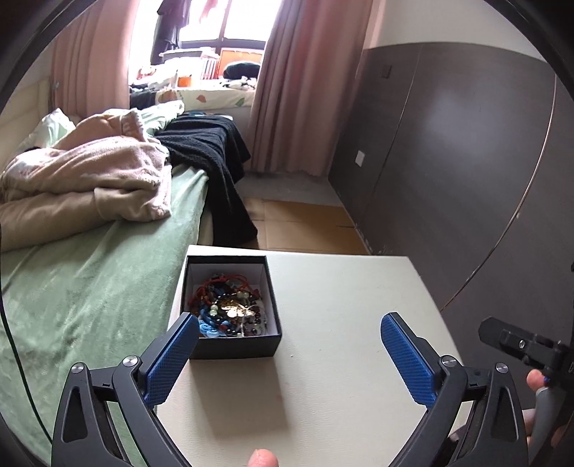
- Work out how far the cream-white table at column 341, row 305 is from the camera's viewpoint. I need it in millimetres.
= 314
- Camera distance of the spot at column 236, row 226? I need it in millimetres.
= 876
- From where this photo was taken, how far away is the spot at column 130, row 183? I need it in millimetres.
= 345
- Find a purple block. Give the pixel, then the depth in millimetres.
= No purple block in this image.
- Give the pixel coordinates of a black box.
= column 233, row 345
